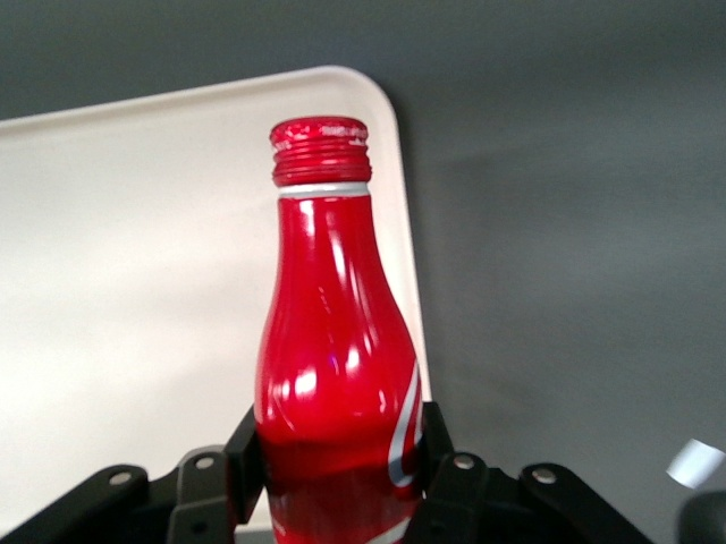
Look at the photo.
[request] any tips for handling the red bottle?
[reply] Hold it upright around the body with a firm but moderate grip, since the glossy surface could slip.
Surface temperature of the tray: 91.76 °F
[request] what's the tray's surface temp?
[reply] 91.76 °F
[request] What distance is the coke bottle at (331,350) from the camera at? (in centimetres)
[reply] Its depth is about 12.0 cm.
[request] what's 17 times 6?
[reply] 102
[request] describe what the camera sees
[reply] A glossy red bottle with a red cap sits between two black gripper fingers, with a cream tray behind it on a dark grey surface.
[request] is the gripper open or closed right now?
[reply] Its black fingers are closed around an object rather than spread wide open.
